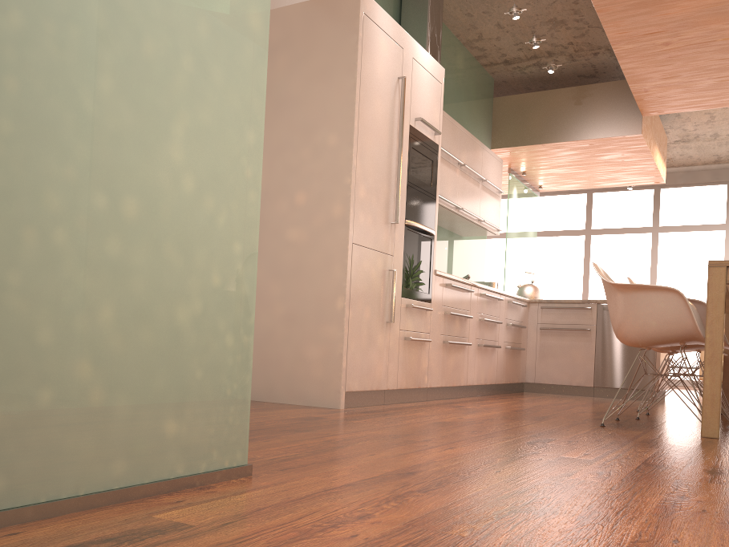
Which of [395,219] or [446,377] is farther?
[446,377]

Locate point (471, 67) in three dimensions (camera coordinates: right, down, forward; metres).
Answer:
(1.09, -2.08, 7.48)

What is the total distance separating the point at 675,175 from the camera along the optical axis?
441 inches

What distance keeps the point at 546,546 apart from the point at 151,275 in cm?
91

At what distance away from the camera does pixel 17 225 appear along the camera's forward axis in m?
1.17

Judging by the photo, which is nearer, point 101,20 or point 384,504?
point 101,20

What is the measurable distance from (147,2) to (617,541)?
136 cm

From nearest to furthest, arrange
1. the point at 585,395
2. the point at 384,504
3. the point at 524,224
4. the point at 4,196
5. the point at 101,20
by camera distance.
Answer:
the point at 4,196, the point at 101,20, the point at 384,504, the point at 585,395, the point at 524,224

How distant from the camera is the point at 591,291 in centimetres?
1161

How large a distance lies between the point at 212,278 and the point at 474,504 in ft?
2.50

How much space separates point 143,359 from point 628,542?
98cm

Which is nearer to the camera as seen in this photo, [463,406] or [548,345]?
[463,406]

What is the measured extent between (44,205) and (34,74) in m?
0.22

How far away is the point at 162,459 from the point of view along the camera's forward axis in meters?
1.44

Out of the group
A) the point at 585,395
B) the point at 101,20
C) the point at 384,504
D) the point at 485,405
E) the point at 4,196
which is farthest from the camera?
the point at 585,395

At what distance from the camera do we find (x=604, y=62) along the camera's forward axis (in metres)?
7.56

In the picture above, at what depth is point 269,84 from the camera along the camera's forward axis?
4225 mm

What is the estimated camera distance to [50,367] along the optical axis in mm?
1217

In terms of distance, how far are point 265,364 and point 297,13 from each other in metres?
2.01

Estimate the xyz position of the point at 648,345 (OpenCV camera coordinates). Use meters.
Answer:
(1.44, 0.36, 3.59)

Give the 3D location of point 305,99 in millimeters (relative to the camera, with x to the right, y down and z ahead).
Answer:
(-329, -968, 4085)

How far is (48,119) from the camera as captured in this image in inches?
48.7

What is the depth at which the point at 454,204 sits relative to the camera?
5.92 m
